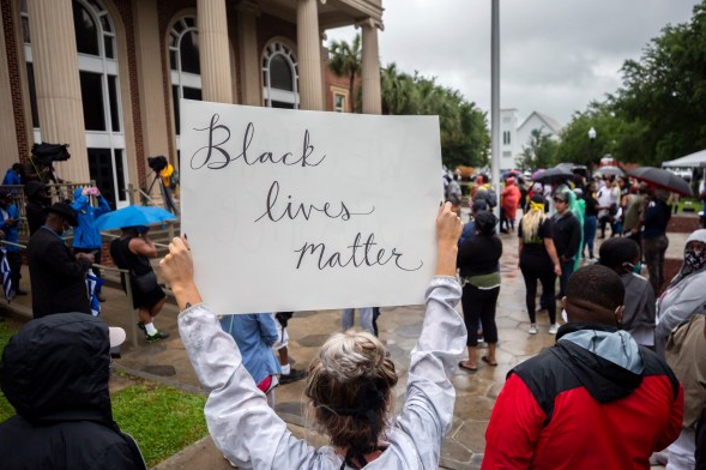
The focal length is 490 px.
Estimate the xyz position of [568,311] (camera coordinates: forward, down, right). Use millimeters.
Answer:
(1856, 299, 845)

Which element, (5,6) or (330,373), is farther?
(5,6)

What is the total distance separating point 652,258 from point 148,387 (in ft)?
25.3

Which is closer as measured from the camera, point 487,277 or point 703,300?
point 703,300

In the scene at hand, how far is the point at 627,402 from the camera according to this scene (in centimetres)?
163

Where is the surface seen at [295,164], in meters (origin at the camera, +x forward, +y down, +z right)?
(1.87, -0.26, -0.21)

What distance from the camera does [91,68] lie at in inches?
616

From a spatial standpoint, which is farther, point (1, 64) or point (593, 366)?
point (1, 64)

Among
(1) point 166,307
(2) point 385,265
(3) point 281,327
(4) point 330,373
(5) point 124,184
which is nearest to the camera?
(4) point 330,373

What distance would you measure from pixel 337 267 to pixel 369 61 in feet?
68.7

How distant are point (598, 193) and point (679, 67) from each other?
17813 mm

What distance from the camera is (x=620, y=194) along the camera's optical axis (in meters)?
16.2

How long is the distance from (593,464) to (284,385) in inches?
162

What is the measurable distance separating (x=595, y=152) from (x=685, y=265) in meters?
57.8

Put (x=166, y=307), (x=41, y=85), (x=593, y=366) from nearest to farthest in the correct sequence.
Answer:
(x=593, y=366) < (x=166, y=307) < (x=41, y=85)

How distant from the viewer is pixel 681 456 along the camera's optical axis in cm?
288

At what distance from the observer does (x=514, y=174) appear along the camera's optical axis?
65.0ft

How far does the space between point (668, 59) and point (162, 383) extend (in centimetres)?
3375

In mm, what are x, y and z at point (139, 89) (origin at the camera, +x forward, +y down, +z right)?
(16746, -4799, -7026)

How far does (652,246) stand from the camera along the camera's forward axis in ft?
25.4

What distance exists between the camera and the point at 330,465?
127cm

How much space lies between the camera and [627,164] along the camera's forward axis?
4556 cm

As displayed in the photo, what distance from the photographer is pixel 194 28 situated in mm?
18624
